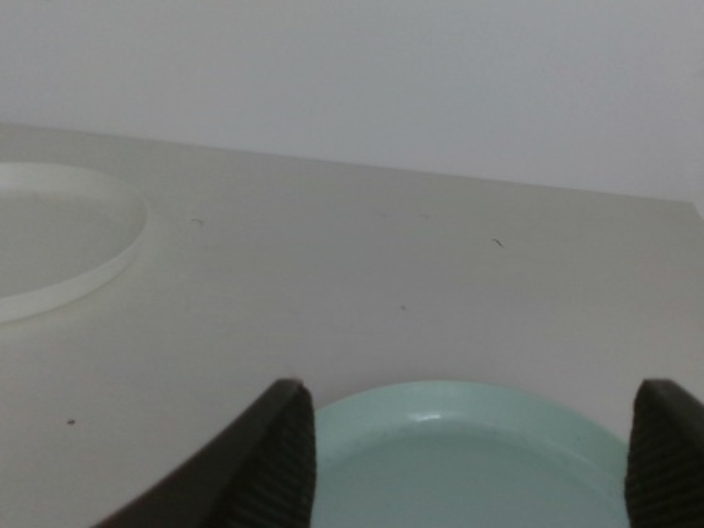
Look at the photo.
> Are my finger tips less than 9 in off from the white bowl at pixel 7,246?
no
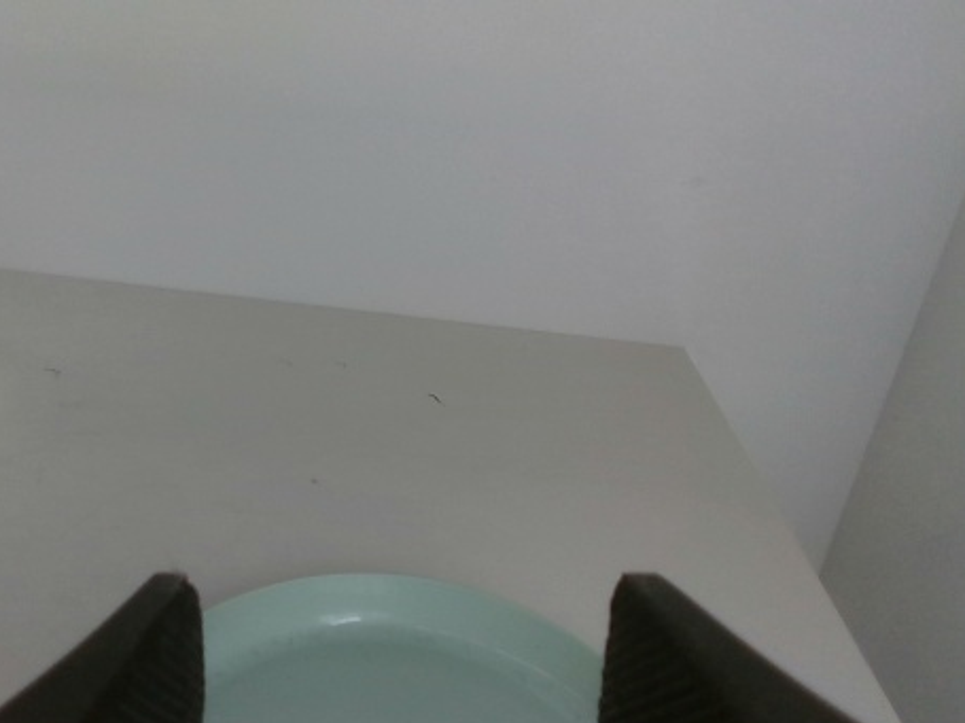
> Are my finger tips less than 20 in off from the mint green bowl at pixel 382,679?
yes
